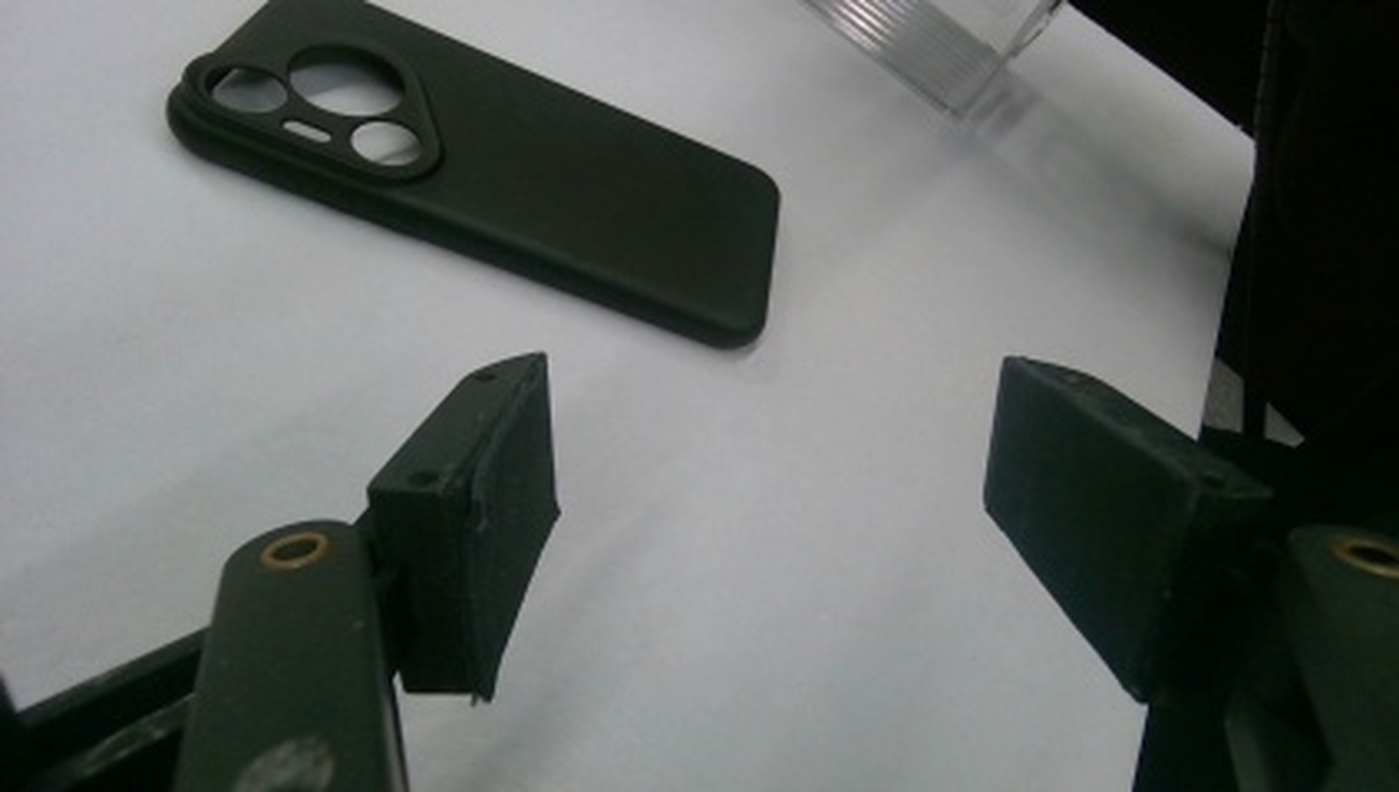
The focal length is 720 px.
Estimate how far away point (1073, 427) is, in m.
0.087
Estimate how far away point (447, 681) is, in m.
0.076
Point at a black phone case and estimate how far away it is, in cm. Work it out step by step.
Location: (552, 186)
Edges: (210, 53), (770, 261)
Span in pixels = sqrt((770 - 210)^2 + (261 - 53)^2) = 597 px
Real span: about 16.0 cm
Distance = focal length * real span / span in pixels = 720 * 16.0 / 597 = 19.3 cm
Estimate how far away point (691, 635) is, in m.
0.161
